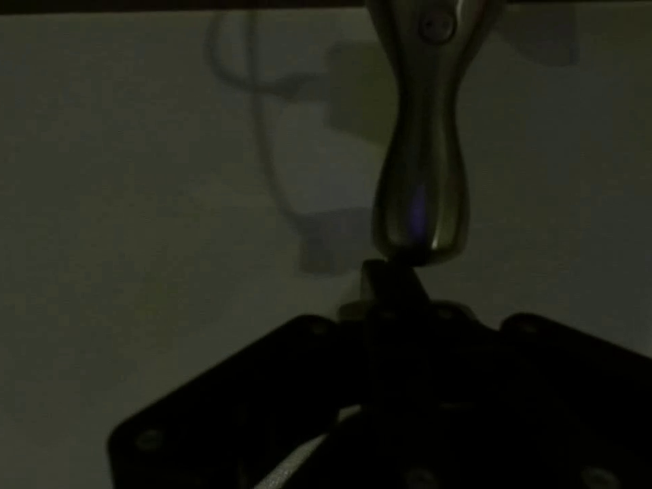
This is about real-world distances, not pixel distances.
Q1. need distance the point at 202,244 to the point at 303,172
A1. I get 69 mm.

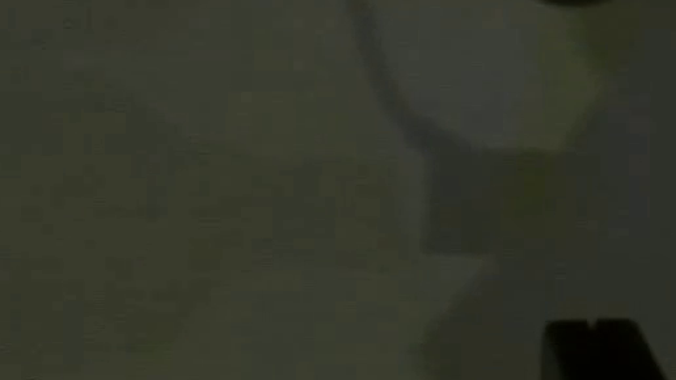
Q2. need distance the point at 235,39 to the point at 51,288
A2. I get 94 mm.

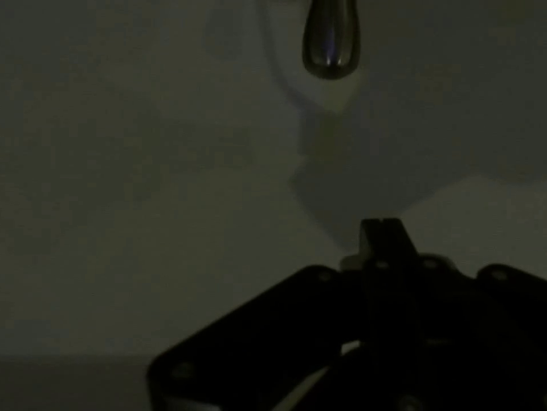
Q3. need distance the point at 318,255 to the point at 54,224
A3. I get 198 mm.

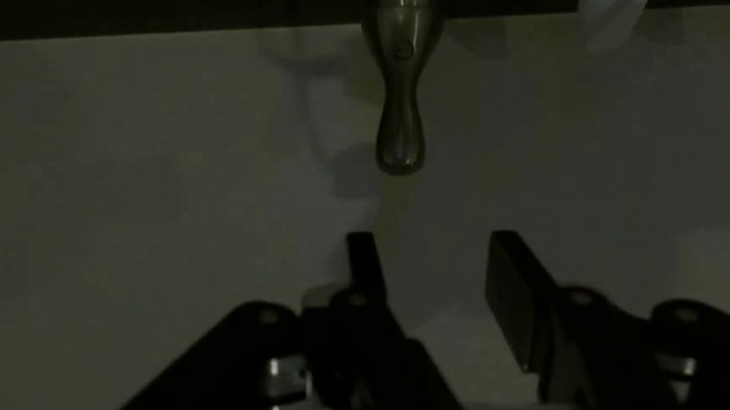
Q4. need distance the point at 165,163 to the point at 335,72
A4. I get 147 mm.

